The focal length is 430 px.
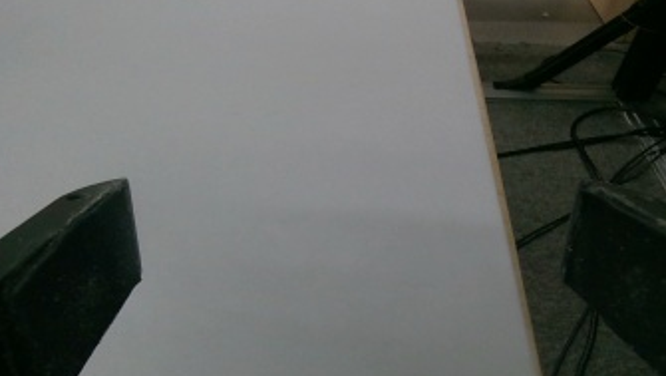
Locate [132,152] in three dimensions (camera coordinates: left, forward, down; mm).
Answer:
(97, 207, -17)

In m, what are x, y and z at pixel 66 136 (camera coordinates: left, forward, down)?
(0.138, 0.219, -0.027)

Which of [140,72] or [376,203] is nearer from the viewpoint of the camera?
[376,203]

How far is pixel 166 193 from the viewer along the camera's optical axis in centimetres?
18.6

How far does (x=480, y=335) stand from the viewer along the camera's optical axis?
13.8 cm

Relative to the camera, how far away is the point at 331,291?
0.151 m

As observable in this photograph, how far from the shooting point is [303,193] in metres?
0.182

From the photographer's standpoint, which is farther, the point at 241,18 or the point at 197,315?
the point at 241,18

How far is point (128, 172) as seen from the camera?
197 millimetres

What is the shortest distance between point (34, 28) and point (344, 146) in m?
0.272

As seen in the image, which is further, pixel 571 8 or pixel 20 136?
pixel 571 8

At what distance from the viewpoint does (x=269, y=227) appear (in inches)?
6.74

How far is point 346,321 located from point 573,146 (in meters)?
1.193

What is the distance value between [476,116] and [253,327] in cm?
14.5

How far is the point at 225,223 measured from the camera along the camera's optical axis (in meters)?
0.174

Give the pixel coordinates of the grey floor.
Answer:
(591, 60)

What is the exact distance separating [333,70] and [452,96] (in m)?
0.068

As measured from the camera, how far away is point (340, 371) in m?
0.132
